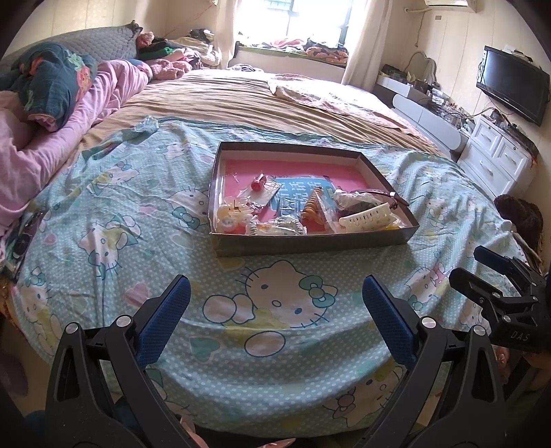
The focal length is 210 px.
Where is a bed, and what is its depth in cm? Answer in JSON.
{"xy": [103, 221], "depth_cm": 23.5}
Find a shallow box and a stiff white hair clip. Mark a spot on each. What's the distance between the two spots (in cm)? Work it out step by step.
Shallow box: at (310, 241), depth ~ 24.0 cm
Stiff white hair clip: at (367, 218), depth ~ 26.3 cm
Gap across the image ~ 8.6 cm
Depth gap = 26.3 - 24.0 = 2.3 cm
Total distance = sqrt(gap across the image**2 + depth gap**2) = sqrt(8.6**2 + 2.3**2) = 8.9 cm
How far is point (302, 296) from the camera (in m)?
0.215
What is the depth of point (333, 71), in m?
2.248
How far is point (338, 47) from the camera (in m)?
2.043
